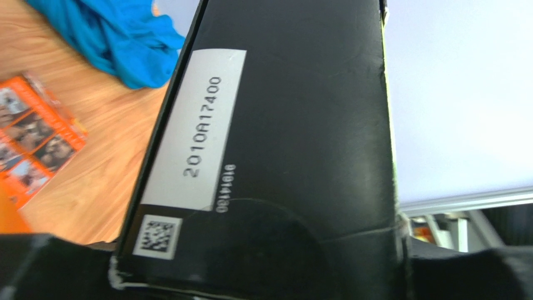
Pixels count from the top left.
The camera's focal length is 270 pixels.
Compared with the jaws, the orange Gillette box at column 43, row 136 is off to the left.
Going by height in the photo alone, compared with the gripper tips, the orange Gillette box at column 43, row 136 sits higher.
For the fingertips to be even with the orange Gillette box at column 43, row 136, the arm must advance 12.3 centimetres.
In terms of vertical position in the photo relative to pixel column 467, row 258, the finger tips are further up.
